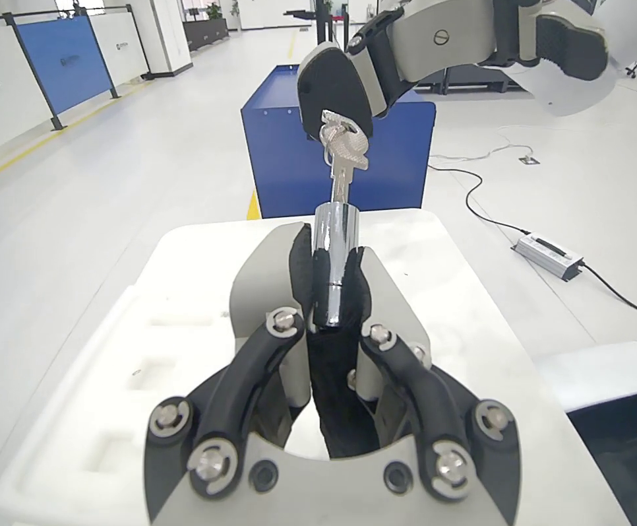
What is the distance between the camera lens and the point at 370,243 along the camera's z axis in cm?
61.9

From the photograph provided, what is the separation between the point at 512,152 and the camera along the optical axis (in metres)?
2.420

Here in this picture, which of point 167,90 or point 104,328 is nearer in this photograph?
point 104,328

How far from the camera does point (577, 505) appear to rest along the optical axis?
0.901ft

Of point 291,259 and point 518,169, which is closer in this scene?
point 291,259

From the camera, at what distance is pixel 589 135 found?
265.4 centimetres

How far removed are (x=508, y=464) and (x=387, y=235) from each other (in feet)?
1.951

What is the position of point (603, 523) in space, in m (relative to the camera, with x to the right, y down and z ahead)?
(0.265, 0.245, 0.260)

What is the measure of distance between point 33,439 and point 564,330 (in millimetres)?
1481

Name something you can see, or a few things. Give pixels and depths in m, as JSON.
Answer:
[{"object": "chrome lock cylinder", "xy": [332, 231], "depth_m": 0.124}, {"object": "silver key", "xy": [346, 155], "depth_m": 0.144}]

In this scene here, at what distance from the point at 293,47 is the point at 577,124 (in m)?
4.647

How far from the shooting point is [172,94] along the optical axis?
14.911 feet

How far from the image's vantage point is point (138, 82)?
5.443 metres

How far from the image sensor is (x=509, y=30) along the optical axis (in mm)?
148

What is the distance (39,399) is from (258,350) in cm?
140.8

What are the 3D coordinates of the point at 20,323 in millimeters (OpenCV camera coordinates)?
(-1260, 254, 1325)

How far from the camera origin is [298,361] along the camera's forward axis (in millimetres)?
90

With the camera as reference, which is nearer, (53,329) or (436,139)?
(53,329)
